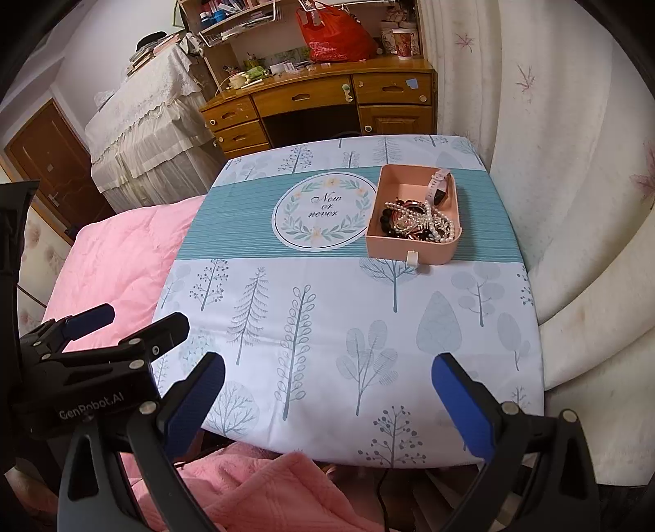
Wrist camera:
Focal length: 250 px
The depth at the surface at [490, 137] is 435mm.
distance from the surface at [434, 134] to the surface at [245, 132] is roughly 966mm
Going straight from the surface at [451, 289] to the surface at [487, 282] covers 58mm.
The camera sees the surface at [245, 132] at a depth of 1128mm.
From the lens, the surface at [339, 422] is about 267mm away.
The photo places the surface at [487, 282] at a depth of 306mm.
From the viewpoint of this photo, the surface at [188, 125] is 1070mm away.
